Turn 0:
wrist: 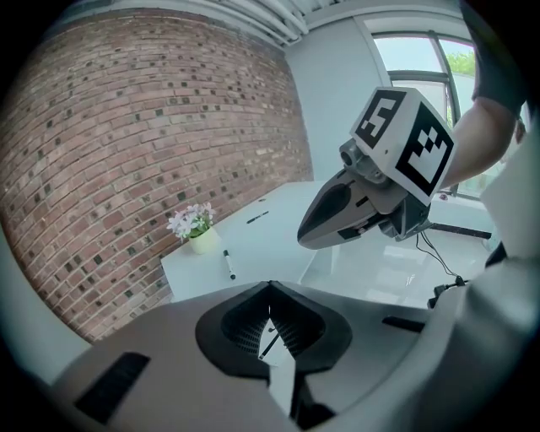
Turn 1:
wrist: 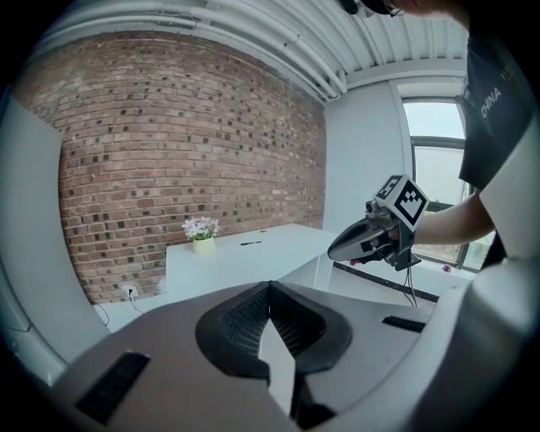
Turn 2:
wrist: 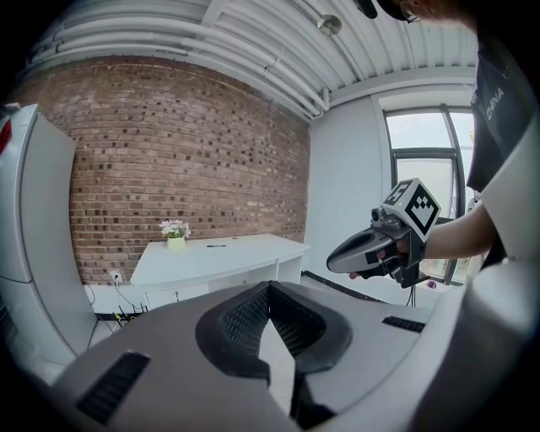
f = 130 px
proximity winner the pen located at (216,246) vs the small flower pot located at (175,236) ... The small flower pot.
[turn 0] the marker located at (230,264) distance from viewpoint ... 399 mm.
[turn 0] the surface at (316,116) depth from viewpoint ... 1390 mm.
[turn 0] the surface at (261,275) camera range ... 350 mm.
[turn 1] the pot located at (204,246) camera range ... 663 mm.
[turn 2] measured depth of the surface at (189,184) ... 996 mm.
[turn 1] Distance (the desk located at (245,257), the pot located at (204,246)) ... 241 mm.
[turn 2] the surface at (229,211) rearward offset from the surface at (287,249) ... 242 mm.
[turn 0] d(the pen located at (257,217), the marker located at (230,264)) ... 352 mm.
